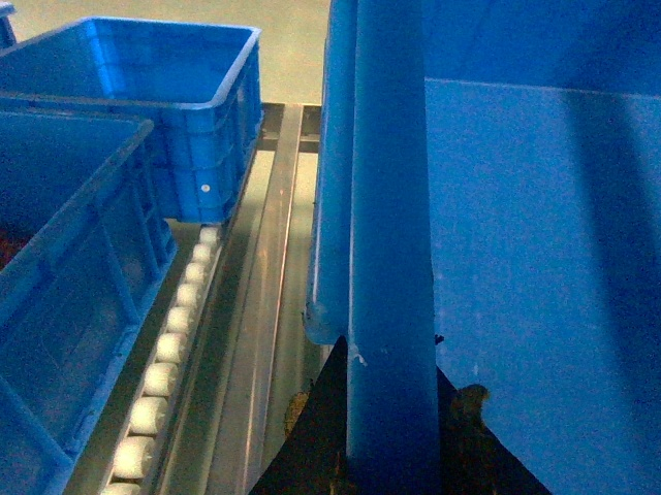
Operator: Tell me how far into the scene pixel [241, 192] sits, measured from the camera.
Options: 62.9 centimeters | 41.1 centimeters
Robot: 62.9 centimeters
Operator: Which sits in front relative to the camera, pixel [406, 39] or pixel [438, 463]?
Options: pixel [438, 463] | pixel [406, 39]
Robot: pixel [438, 463]
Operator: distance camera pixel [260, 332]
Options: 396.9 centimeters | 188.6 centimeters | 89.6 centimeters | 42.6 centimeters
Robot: 42.6 centimeters
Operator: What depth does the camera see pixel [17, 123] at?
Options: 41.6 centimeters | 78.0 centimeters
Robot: 41.6 centimeters
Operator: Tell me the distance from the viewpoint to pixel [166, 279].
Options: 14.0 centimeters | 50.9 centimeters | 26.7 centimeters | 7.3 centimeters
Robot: 50.9 centimeters
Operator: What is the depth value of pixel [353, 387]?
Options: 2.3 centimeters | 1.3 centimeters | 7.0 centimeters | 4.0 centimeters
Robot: 7.0 centimeters
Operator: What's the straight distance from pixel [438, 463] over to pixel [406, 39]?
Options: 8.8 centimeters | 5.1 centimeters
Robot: 8.8 centimeters
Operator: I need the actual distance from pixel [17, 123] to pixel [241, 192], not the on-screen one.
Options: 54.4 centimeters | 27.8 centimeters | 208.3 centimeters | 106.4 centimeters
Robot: 27.8 centimeters
